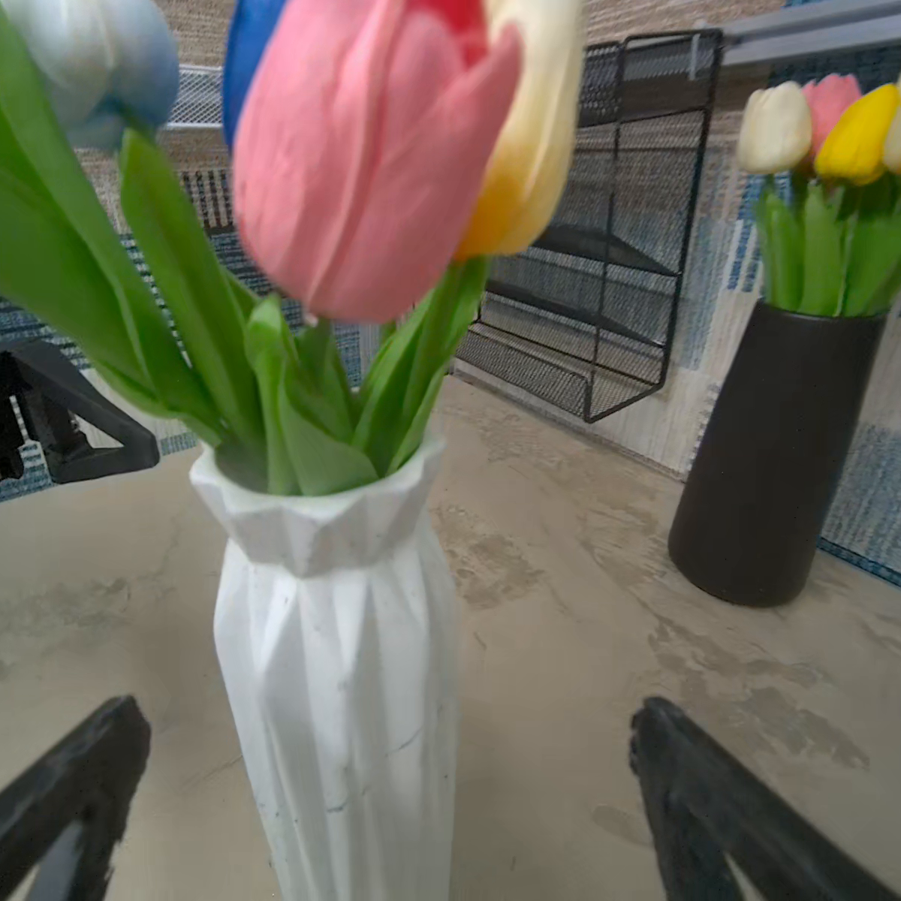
Need to align with the pink tulip at [378, 101]: what's my horizontal and vertical correction, in centimeters? Write numbers in words.
Answer:
Left: zero centimetres, up: nine centimetres
how far do I still have to push forward to be even with the pink tulip at [378, 101]
Measure in centimeters. Write numbers in words.
Answer:
One centimetre
Distance-wise, which is closer to the fingertips: the white vase at [338, 614] or the black vase at [758, 492]?
Answer:
The white vase
